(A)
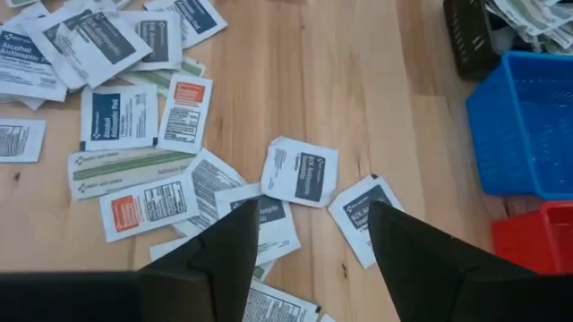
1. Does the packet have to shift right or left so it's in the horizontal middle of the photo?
right
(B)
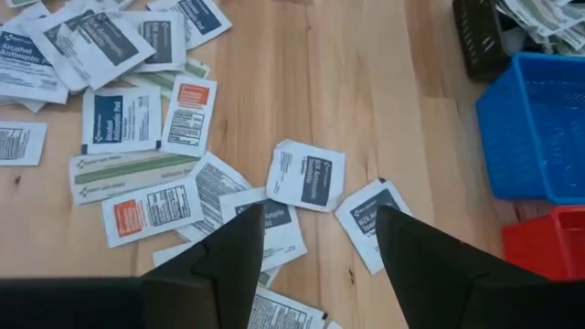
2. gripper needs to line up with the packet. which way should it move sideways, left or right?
left
